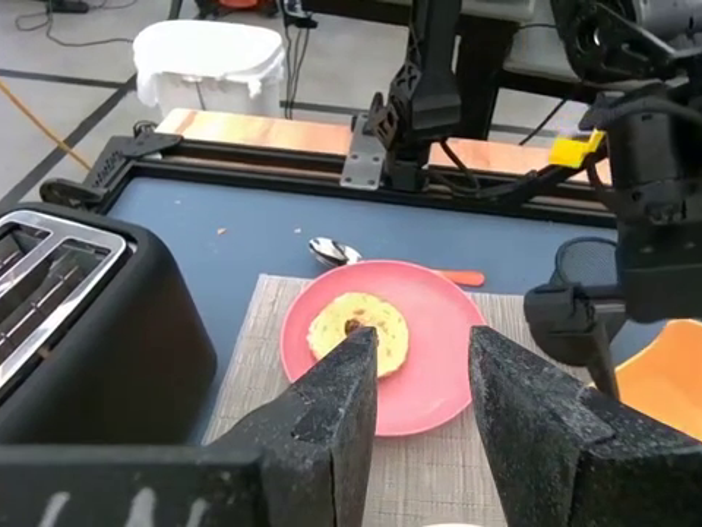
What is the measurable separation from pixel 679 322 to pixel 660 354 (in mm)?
38

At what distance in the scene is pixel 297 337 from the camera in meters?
0.46

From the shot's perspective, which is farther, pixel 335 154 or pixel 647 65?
pixel 335 154

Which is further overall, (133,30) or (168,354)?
(133,30)

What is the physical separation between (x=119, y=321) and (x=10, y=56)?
3250 mm

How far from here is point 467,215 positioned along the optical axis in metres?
0.62

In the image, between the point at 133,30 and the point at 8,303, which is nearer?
the point at 8,303

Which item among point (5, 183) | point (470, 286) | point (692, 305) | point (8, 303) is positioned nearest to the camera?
point (692, 305)

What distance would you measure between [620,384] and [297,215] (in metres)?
0.41

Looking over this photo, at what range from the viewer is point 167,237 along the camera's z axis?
58.9 centimetres

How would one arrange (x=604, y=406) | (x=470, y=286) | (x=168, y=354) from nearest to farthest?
(x=604, y=406) → (x=168, y=354) → (x=470, y=286)

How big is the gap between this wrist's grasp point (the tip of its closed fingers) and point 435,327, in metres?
0.38

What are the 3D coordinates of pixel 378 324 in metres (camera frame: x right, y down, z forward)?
(0.028, 0.060, 0.468)

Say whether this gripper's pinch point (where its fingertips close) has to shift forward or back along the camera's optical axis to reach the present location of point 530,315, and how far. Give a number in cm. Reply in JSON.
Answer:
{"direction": "forward", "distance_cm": 20.6}

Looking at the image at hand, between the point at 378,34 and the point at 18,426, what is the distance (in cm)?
317.6

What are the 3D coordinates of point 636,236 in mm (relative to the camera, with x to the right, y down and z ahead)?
(162, -15, 255)

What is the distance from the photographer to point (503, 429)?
8.4 centimetres

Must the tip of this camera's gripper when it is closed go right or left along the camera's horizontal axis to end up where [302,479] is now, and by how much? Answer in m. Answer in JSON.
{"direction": "left", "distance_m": 0.024}

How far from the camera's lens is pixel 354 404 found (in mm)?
74

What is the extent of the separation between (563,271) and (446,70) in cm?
25.0

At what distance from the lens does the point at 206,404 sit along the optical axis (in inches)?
17.23

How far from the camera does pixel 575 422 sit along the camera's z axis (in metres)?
0.06

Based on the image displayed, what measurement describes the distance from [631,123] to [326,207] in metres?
0.42

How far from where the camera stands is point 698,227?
234 millimetres

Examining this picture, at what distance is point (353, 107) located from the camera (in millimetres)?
2381

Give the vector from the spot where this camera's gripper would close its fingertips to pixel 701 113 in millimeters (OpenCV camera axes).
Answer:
(161, -97, 120)

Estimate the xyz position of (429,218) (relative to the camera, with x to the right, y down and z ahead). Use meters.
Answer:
(0.104, -0.059, 0.618)
